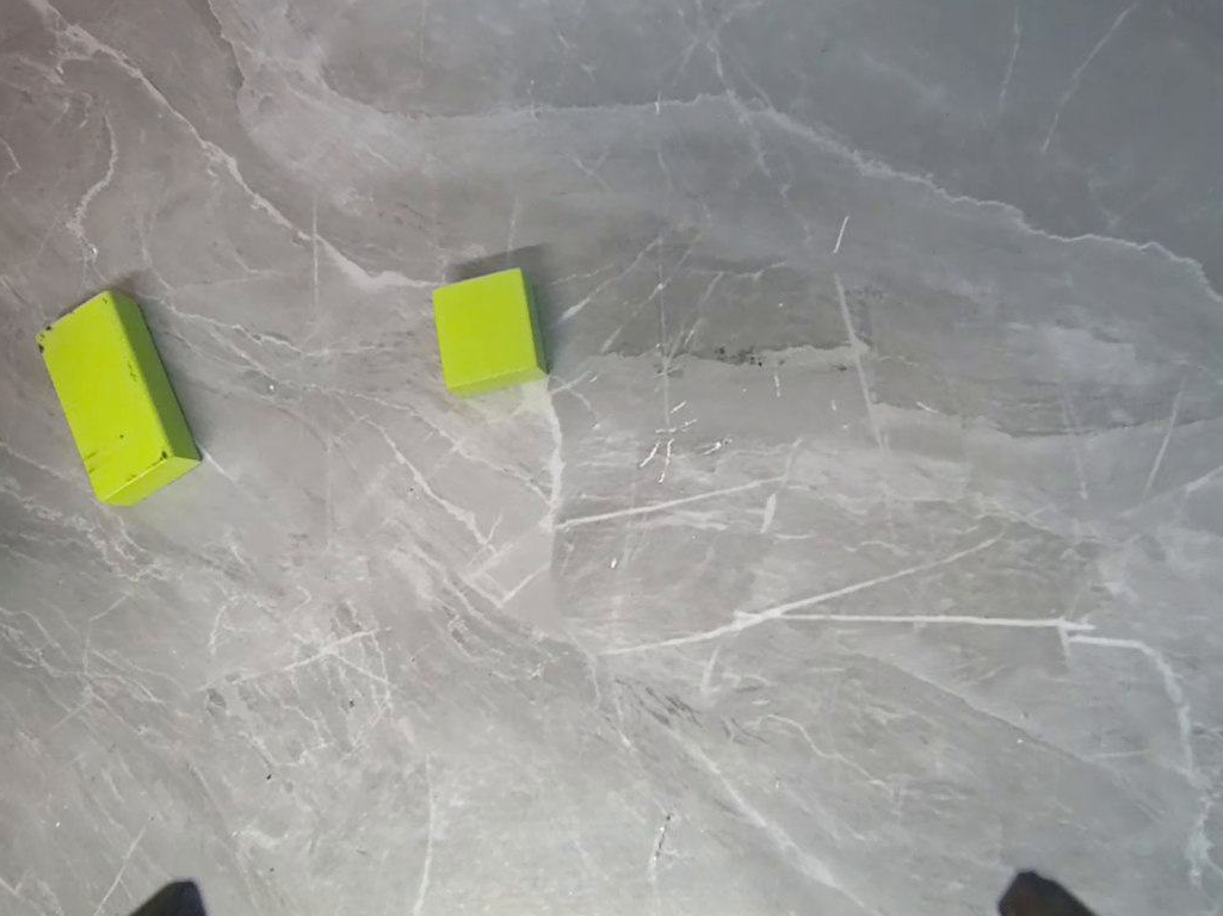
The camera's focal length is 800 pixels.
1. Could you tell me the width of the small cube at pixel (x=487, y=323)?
3.1 centimeters
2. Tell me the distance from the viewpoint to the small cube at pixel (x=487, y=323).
24.7 centimeters
